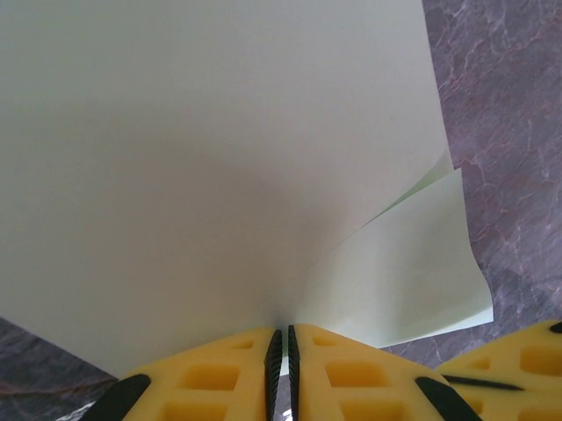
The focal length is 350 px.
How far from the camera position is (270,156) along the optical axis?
0.071 m

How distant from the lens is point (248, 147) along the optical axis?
68 mm

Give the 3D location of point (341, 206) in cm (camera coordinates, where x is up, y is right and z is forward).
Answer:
(0.1, 1.6, 8.6)

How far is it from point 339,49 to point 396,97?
2.1 centimetres

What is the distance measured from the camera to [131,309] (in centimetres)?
6.9

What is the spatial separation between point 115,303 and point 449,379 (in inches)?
3.46

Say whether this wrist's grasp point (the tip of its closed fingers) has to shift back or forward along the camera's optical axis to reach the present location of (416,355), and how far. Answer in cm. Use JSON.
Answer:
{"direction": "forward", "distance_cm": 4.2}

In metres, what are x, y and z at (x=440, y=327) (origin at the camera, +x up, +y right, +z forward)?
(-0.044, 0.062, 0.130)

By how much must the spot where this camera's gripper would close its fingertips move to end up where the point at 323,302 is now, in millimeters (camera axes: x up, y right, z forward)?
(10, 12, 1)

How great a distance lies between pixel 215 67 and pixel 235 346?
5.7 centimetres

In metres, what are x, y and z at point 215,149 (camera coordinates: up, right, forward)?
(0.012, -0.012, 0.065)

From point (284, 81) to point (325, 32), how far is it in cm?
1.3

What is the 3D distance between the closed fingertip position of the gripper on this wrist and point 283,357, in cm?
0.8

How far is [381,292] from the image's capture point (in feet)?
0.345

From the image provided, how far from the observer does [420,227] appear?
0.103 metres

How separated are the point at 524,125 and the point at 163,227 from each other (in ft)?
0.384

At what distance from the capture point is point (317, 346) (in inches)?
2.98

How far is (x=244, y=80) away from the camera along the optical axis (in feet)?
0.207

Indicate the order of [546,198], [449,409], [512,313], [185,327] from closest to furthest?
1. [449,409]
2. [185,327]
3. [546,198]
4. [512,313]

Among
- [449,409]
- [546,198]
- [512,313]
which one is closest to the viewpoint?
[449,409]

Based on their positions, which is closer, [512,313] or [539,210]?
[539,210]

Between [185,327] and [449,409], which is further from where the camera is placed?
[185,327]

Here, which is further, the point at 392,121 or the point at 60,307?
the point at 392,121

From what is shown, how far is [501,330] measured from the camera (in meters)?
0.168

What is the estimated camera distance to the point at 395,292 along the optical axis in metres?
0.108

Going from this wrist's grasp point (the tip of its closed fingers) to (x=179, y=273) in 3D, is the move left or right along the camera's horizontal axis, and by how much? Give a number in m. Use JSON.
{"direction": "left", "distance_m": 0.021}

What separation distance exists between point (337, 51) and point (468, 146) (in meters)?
0.056
